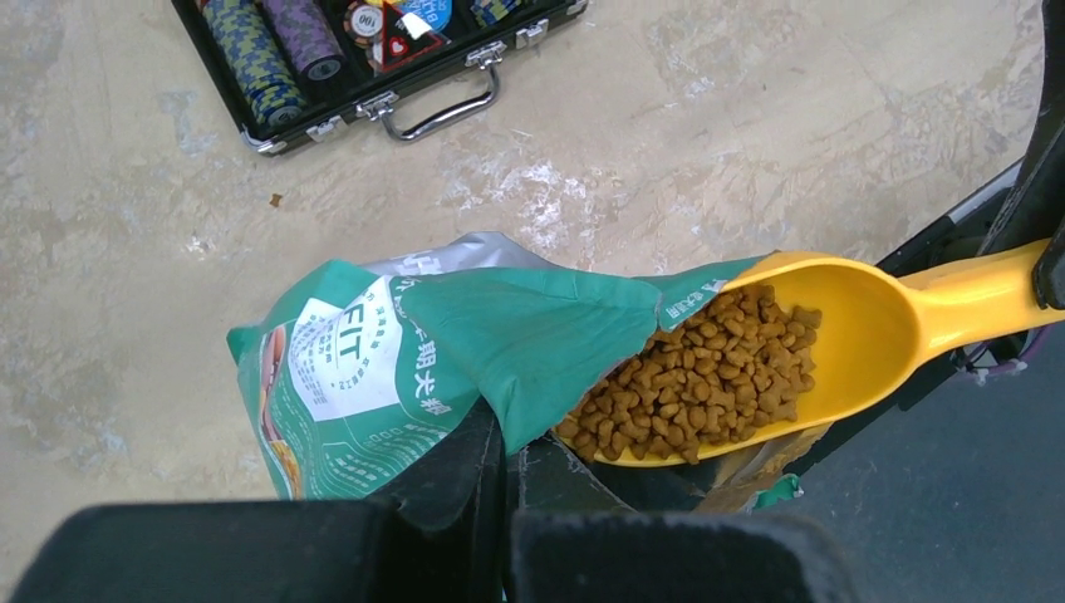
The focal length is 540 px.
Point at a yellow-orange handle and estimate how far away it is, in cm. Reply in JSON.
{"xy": [970, 295], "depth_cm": 16.6}
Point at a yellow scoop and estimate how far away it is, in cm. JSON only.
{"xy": [903, 319], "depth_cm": 16.7}
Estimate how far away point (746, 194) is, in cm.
48.4
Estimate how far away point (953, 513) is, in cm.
49.9
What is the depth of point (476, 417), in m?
0.114
